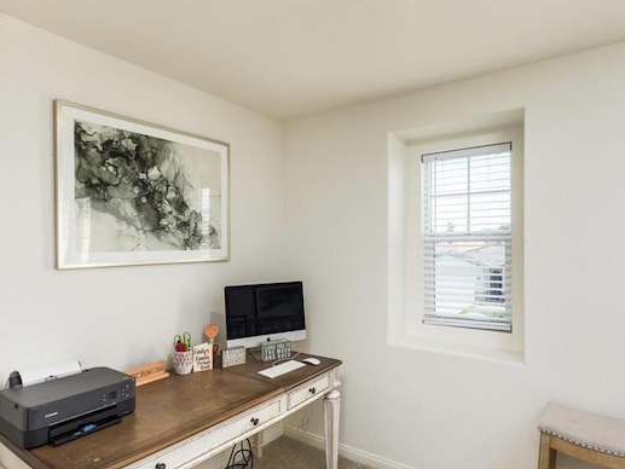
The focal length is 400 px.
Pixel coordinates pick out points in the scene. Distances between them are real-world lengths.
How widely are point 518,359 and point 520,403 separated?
0.22 meters

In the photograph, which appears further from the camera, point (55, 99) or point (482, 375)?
point (482, 375)

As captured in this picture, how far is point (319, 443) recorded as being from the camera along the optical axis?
2.75 m

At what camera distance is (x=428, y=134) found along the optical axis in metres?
2.53

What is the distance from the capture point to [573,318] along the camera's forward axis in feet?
6.26

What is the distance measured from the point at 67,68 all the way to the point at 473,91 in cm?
205

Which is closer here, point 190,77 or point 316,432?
point 190,77

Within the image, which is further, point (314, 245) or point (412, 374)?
point (314, 245)

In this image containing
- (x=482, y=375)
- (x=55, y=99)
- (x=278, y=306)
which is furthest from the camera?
(x=278, y=306)

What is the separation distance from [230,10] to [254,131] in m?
1.23

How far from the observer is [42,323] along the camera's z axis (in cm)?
174

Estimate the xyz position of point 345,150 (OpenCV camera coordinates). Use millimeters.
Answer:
(224, -571, 2712)

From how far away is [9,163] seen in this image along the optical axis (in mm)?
1664

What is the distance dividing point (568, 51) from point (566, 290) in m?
1.16

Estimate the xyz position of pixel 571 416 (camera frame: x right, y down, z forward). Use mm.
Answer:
(1169, 822, 1755)

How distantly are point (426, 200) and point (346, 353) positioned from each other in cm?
116

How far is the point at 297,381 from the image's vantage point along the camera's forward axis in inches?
81.6

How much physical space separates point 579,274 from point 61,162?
97.5 inches

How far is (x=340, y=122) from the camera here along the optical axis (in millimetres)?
2737

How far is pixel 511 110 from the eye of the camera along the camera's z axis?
2.11 meters

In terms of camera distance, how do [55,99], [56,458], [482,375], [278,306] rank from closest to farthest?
[56,458], [55,99], [482,375], [278,306]

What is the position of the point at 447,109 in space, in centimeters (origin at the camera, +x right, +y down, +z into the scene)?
(78, -72, 229)

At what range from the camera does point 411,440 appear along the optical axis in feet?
7.73
